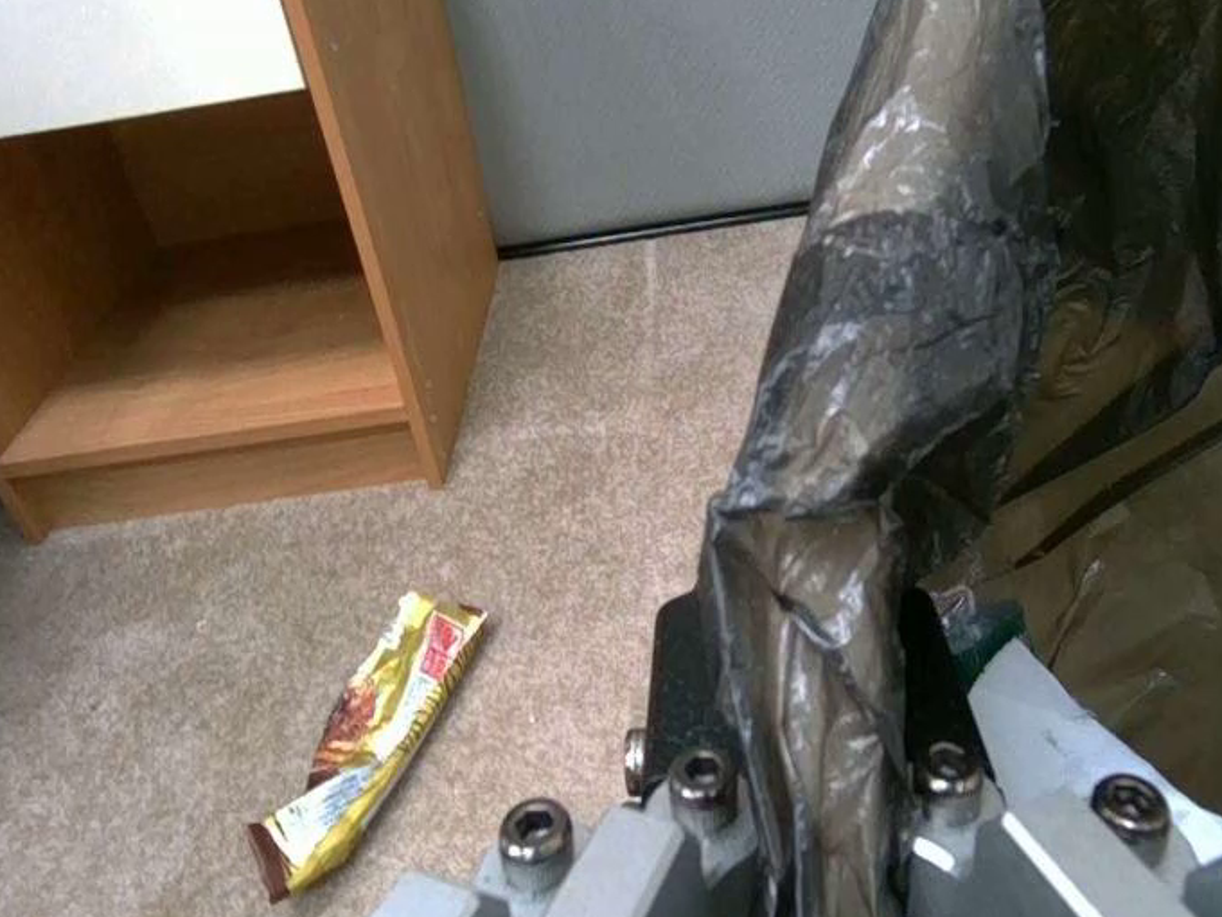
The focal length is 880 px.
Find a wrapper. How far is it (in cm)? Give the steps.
Pixel: (399, 689)
Edge pixels: (328, 724), (401, 773)
Apparent span = sqrt((401 - 328)^2 + (773 - 724)^2) = 88 px
Real span: about 5.5 cm
Depth = focal length * real span / apparent span = 880 * 5.5 / 88 = 55.0 cm
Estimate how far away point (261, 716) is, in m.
0.569
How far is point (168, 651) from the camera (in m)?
0.607
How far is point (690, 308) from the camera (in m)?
0.772
